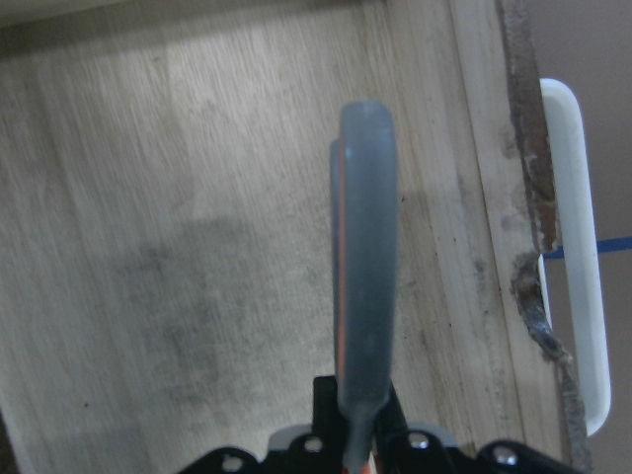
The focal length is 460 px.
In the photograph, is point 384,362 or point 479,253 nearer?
point 384,362

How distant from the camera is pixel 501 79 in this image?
0.152m

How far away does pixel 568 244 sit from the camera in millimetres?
200

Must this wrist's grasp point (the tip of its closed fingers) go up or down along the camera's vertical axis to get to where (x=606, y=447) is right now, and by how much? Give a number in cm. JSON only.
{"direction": "down", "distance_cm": 11.3}

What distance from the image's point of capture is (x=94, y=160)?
0.193 meters

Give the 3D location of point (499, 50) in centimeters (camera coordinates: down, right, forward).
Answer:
(-6.1, 5.9, 14.9)

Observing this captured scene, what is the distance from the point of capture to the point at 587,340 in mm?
206

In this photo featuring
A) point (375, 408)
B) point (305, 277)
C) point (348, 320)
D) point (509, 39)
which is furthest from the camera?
point (305, 277)

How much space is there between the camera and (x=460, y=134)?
0.594ft

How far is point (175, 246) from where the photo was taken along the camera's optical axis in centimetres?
20.4

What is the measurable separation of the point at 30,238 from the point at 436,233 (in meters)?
0.180

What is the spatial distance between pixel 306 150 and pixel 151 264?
0.281 feet

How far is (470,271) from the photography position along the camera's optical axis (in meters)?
0.195

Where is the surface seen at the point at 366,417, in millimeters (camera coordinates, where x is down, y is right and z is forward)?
(46, 13, 118)

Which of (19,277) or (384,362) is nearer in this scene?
(384,362)

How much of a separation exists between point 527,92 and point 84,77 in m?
0.169

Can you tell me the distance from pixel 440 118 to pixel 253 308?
0.118m

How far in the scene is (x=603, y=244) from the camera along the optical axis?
0.342 meters

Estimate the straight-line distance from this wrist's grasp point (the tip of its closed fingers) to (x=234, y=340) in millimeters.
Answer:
75

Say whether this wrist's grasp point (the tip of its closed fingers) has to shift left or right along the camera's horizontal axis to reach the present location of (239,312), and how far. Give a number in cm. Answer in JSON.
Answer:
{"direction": "left", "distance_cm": 4.8}

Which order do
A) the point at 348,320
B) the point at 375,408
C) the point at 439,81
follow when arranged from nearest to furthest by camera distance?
1. the point at 348,320
2. the point at 375,408
3. the point at 439,81

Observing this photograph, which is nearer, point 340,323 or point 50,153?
point 340,323

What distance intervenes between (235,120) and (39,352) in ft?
0.439

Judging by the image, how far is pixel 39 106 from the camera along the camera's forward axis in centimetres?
18.6

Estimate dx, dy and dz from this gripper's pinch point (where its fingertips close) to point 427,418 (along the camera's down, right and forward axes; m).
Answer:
(0.036, 0.045, 0.078)

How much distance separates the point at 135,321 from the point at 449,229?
0.480ft

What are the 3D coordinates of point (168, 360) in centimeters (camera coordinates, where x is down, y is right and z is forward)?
(5.6, -6.9, 21.1)
